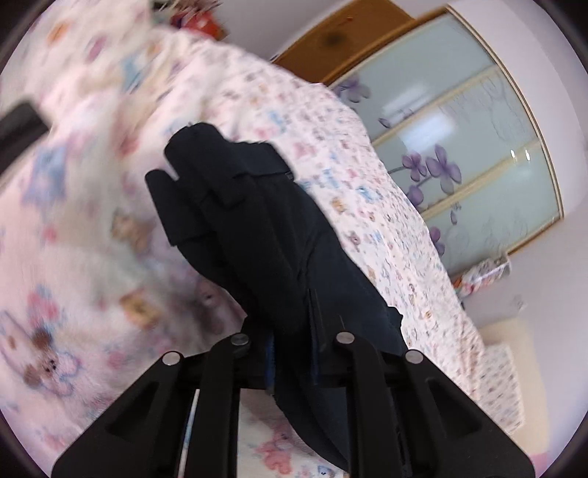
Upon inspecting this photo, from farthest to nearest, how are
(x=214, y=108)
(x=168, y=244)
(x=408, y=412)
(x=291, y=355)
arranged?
(x=214, y=108), (x=168, y=244), (x=291, y=355), (x=408, y=412)

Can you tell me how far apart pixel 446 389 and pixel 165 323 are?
12.8cm

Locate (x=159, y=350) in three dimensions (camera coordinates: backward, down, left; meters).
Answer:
(-0.092, 0.057, 0.069)

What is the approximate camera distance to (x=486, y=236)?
172.4cm

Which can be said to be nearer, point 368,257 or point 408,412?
point 408,412

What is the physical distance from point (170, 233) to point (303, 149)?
324 mm

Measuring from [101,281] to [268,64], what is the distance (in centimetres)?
52.4

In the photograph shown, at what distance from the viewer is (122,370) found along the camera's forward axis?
70 millimetres

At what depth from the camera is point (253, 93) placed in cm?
29.2

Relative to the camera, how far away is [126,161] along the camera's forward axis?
11.9cm

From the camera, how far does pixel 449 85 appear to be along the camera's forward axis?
134.2cm

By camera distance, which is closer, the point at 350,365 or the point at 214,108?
the point at 350,365

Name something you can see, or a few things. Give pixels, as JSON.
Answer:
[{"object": "pants", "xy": [265, 250]}]

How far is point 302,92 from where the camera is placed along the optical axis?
487 millimetres

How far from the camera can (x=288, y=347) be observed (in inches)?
3.61

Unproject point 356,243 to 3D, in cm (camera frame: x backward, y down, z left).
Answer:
(-36.1, 0.5, -10.4)

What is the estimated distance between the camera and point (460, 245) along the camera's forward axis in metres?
1.895

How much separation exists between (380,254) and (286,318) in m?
0.383
